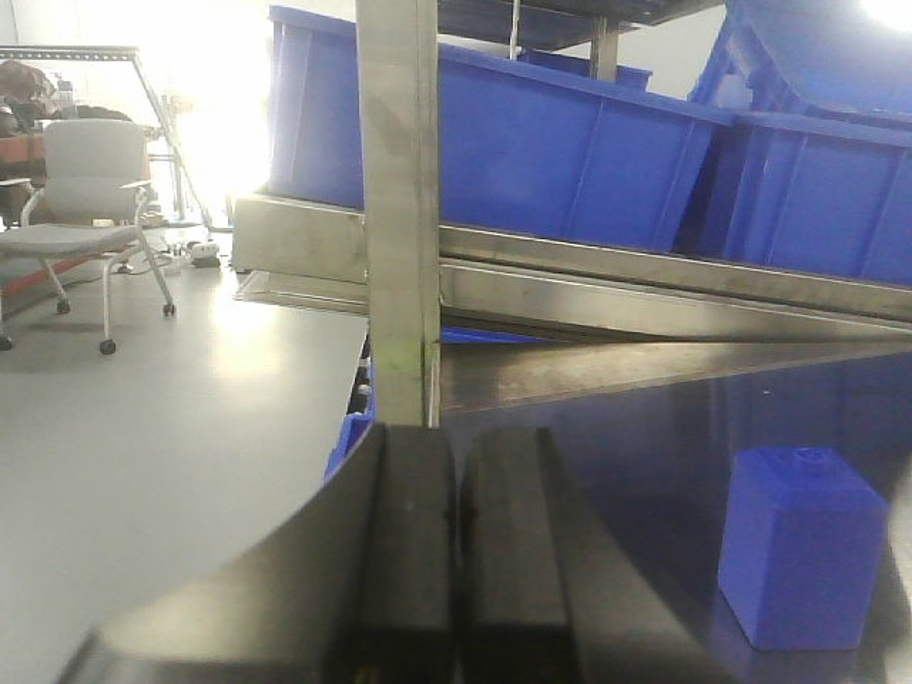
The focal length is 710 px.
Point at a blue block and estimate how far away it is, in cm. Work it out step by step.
Location: (800, 550)
Endpoints: (789, 648), (816, 448)
Apparent size = sqrt((816 - 789)^2 + (648 - 448)^2) = 202 px
Actual size: about 8.2 cm
Distance from the camera = focal length * actual size / apparent size = 710 * 8.2 / 202 = 28.8 cm
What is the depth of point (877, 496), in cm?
27.4
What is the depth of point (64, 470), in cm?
176.8
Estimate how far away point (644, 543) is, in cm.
35.7
